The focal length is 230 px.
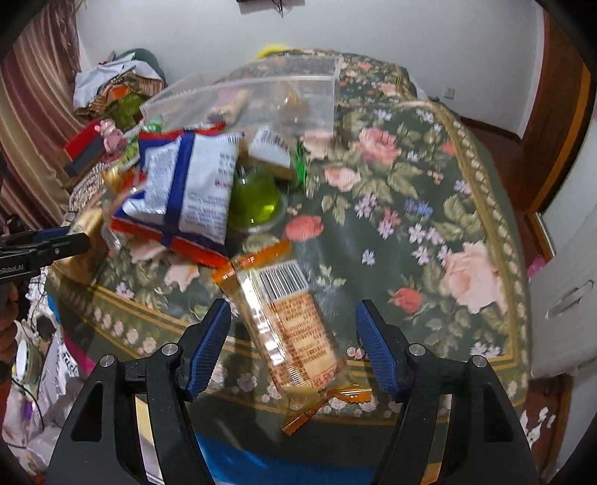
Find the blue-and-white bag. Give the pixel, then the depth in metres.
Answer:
[190,190], 0.134 metres

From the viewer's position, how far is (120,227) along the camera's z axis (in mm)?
130

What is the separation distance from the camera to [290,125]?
0.755ft

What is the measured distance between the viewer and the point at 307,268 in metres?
0.150

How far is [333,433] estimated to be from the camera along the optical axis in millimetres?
93

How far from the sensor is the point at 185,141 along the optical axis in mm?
135

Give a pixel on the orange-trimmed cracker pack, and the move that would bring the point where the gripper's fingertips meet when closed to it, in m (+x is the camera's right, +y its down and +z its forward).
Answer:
[291, 324], offset (-0.001, 0.002, -0.018)

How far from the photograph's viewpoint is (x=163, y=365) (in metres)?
0.062

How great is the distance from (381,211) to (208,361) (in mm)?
156

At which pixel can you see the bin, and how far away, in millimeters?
[261, 97], 203 millimeters

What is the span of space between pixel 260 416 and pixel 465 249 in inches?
7.06

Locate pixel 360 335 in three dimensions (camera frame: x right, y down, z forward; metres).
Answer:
(0.034, 0.043, 0.105)

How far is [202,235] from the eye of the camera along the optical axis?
0.145 metres

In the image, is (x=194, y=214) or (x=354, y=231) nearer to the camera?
(x=194, y=214)

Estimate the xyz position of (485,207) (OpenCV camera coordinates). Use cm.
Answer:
(18.3, -3.8, 15.8)

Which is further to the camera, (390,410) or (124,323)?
(124,323)

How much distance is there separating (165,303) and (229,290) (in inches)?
2.01

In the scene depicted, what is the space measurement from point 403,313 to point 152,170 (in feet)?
0.603

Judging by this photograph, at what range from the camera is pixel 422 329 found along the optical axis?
120 millimetres

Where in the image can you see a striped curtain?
[33, 112]

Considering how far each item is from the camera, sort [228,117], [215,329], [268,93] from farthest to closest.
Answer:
[228,117] → [268,93] → [215,329]
